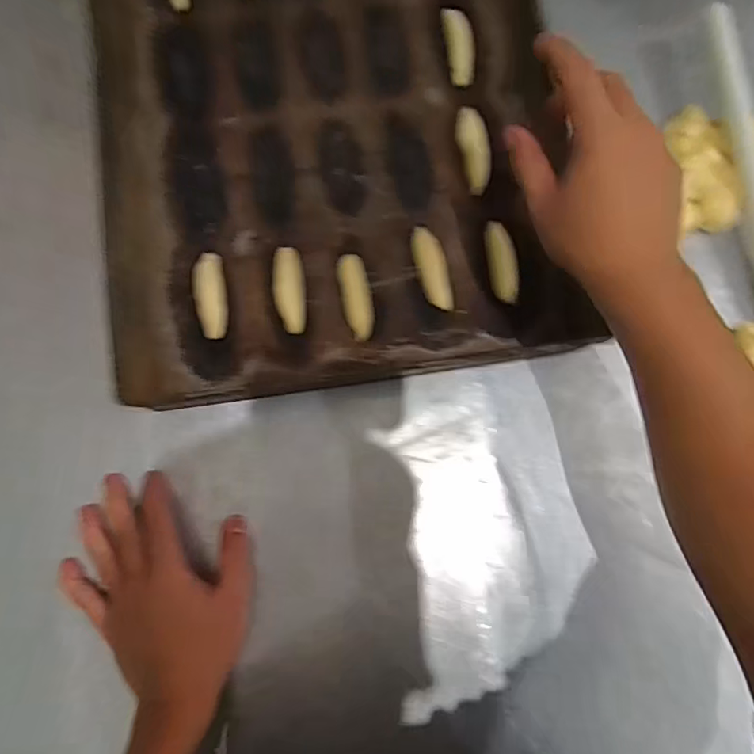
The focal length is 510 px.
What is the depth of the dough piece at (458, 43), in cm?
46.4
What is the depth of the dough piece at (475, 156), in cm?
44.8
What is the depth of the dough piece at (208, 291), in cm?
41.7
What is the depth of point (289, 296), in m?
0.417
